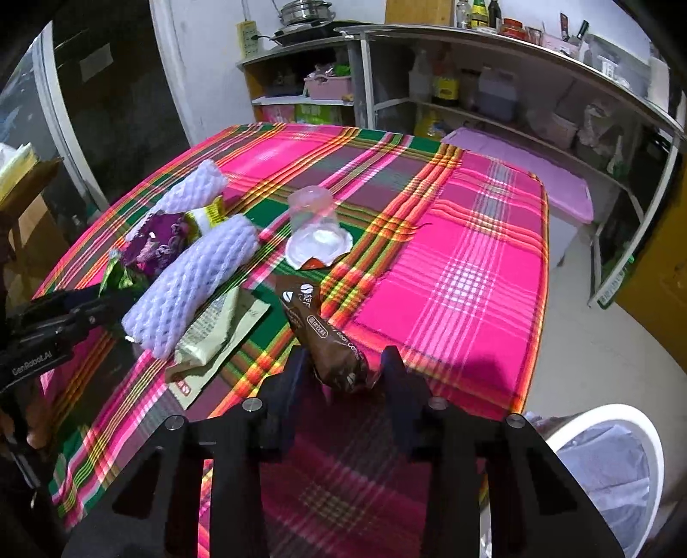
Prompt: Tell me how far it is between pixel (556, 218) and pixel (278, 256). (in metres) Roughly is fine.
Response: 0.75 metres

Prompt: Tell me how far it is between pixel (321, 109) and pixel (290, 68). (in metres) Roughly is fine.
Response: 0.33 metres

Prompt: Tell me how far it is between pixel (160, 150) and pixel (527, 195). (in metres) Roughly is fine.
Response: 3.10 metres

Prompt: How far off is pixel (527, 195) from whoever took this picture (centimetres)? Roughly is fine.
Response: 20 centimetres

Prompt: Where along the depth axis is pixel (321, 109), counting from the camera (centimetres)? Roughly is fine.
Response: 95 centimetres

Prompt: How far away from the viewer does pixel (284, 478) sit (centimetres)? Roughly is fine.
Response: 9 centimetres

